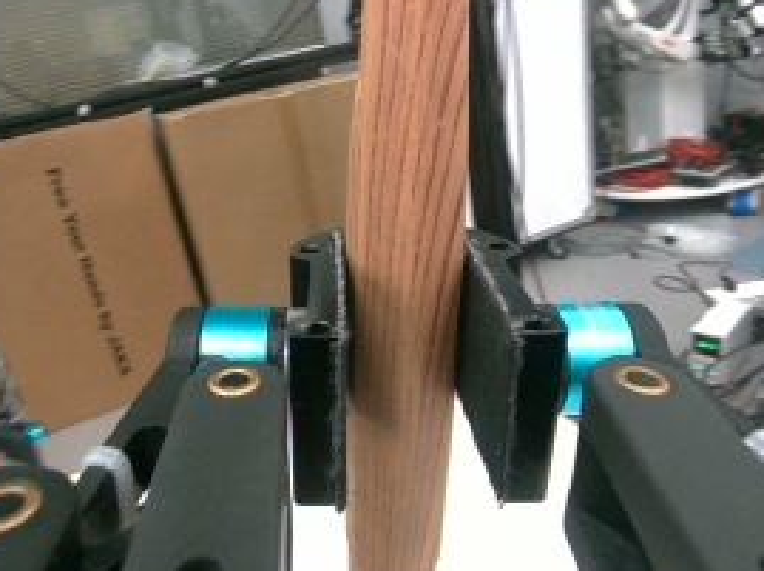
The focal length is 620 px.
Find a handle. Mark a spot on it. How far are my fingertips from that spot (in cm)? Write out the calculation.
Where the fingertips would meet: at (384, 296), depth ≈ 11.2 cm
Handle: at (410, 134), depth ≈ 8.8 cm
Forward = object depth − fingertip depth = 8.8 − 11.2 = -2.4 cm
Right of the fingertips ≈ 0.2 cm
Down from the fingertips ≈ -2.4 cm
Straight-line distance = √(forward² + right² + down²) = √((-2.4)² + 0.2² + (-2.4)²) = 3.4 cm
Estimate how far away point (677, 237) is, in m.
2.48
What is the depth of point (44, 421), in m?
1.95
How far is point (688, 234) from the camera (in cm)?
246.9
